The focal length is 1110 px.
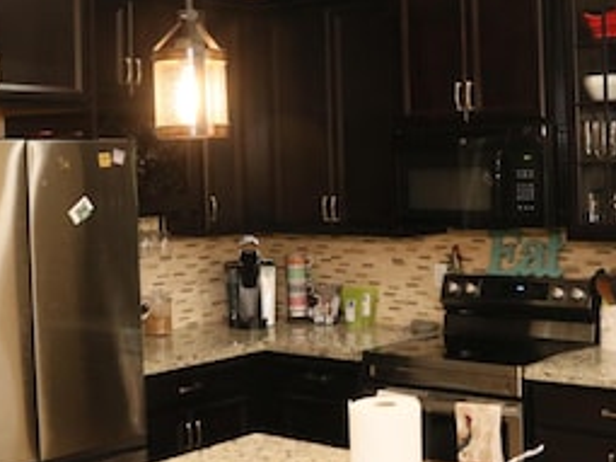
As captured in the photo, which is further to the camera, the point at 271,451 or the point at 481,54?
the point at 481,54

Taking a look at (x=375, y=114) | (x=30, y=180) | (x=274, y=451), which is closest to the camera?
(x=274, y=451)

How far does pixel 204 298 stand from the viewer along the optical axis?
5.16 meters

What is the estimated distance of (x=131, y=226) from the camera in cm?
401

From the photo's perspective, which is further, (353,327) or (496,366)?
(353,327)

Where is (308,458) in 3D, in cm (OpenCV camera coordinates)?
(0, 54, 268)

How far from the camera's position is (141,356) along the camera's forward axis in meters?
4.04

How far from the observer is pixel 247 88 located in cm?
488

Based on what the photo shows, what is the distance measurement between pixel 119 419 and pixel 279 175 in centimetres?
136

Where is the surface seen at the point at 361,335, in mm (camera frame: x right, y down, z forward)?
(227, 436, 4682)

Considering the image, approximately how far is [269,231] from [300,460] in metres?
2.32

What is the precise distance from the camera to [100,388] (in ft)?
12.8

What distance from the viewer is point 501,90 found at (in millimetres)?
3986

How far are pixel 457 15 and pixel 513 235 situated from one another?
945 millimetres

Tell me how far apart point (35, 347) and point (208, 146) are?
4.47ft

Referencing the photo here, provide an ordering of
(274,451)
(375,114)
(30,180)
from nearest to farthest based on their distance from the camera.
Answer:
1. (274,451)
2. (30,180)
3. (375,114)

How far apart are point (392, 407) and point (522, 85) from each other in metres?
2.26

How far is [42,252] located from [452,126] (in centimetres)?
153

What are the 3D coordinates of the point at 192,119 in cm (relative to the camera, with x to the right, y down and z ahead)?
(-22, -22, 221)

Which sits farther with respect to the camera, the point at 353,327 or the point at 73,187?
the point at 353,327

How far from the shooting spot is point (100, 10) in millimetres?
4280

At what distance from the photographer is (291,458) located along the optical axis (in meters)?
2.69

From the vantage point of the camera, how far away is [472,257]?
4.61 m
